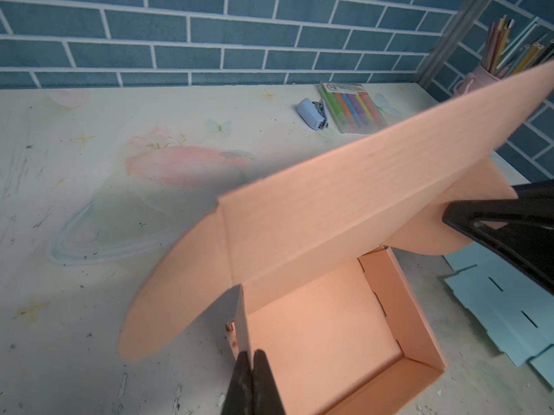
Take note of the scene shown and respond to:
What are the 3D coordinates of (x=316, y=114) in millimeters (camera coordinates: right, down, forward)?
(68, -154, 446)

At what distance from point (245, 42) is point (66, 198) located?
405mm

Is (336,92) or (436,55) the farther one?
(436,55)

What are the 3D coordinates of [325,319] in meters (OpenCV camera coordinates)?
(0.049, 0.108, 0.239)

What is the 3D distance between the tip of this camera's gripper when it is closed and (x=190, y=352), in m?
0.144

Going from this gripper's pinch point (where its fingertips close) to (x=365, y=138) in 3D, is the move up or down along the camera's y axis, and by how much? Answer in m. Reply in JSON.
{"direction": "up", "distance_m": 0.076}

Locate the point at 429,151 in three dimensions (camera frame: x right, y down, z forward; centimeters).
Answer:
(5.3, -1.8, 9.0)

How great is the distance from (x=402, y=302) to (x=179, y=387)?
0.713 ft

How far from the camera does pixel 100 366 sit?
0.565 ft

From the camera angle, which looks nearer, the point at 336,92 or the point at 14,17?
the point at 14,17

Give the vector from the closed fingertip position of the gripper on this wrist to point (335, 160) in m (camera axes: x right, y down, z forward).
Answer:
(0.027, -0.070, -0.022)

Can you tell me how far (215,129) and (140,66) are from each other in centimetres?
18.9

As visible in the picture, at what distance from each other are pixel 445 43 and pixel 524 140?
11.57 inches

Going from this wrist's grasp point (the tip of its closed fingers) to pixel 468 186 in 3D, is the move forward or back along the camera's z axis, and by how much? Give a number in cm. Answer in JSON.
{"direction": "forward", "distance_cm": 6.0}

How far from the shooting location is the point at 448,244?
0.184 m

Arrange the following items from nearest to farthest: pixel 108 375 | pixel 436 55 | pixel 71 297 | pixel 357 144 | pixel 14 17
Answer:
pixel 357 144, pixel 108 375, pixel 71 297, pixel 14 17, pixel 436 55

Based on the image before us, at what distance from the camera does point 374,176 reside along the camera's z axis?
82mm

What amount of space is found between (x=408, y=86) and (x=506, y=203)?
654 millimetres

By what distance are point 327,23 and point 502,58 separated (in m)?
0.309

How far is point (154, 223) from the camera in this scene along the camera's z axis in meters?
0.261

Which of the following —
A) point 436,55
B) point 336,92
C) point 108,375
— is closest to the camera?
point 108,375

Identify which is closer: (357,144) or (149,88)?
(357,144)

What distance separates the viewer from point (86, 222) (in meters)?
0.239

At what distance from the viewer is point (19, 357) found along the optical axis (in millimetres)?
159

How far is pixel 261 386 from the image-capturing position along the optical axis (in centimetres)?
6.8

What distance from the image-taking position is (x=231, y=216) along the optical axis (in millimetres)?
63

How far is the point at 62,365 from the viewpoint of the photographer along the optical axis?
0.165 m
